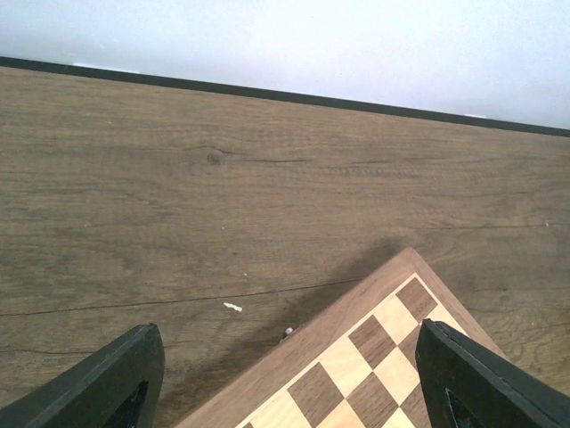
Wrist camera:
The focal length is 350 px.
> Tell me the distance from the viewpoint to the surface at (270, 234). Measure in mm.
about 317 millimetres
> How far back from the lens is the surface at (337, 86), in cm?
about 45.8 centimetres
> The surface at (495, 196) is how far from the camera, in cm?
about 44.8 centimetres
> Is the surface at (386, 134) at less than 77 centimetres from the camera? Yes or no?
yes
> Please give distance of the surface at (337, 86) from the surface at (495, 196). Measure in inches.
about 9.8 inches
